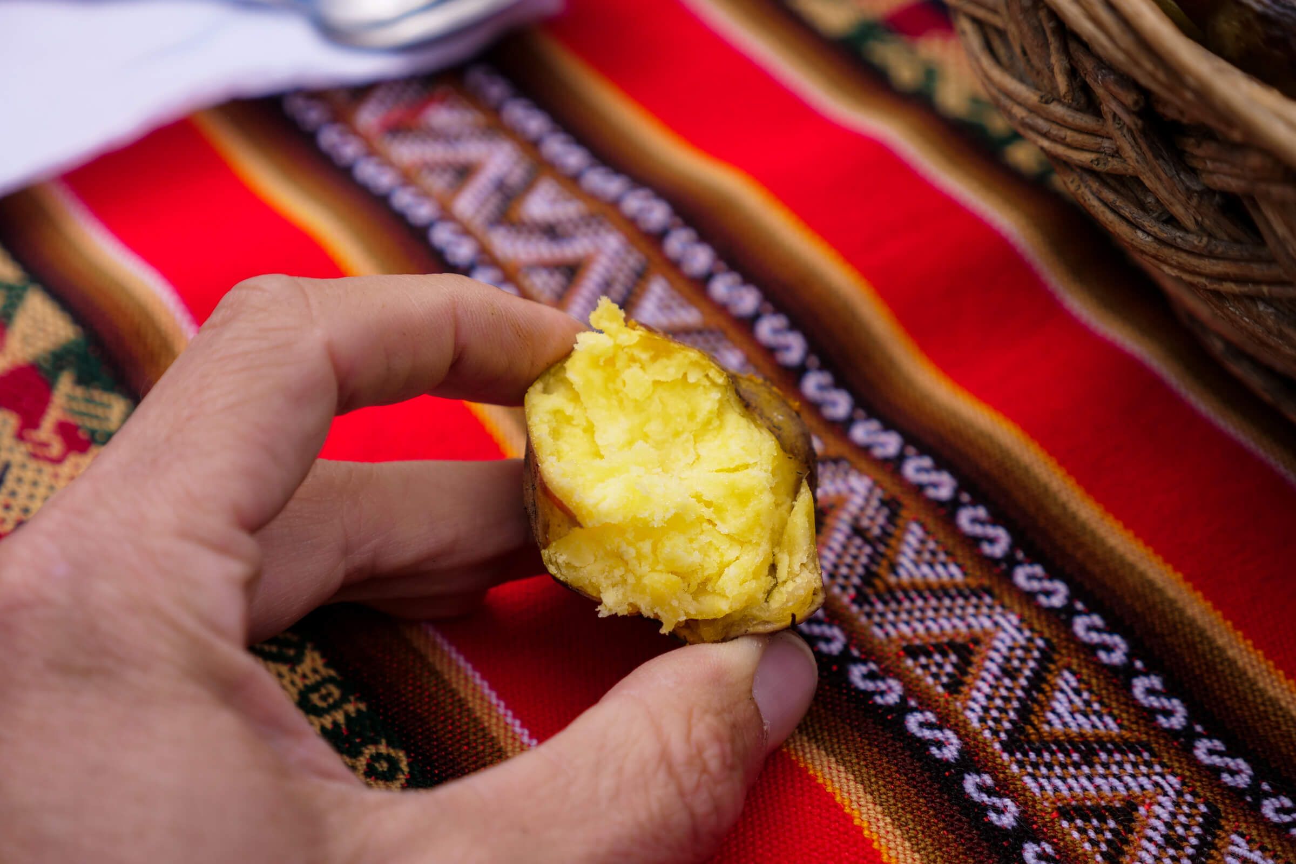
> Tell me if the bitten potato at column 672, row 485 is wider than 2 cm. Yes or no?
yes
